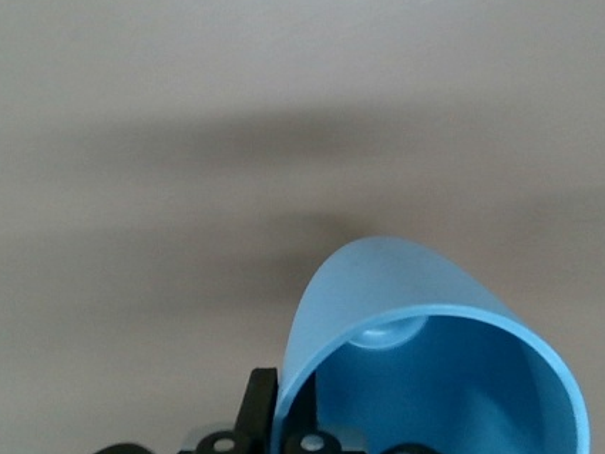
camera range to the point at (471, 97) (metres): 0.28
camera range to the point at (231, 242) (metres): 0.31
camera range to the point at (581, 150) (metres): 0.30
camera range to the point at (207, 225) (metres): 0.31
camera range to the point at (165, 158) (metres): 0.30
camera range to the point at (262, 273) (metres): 0.32
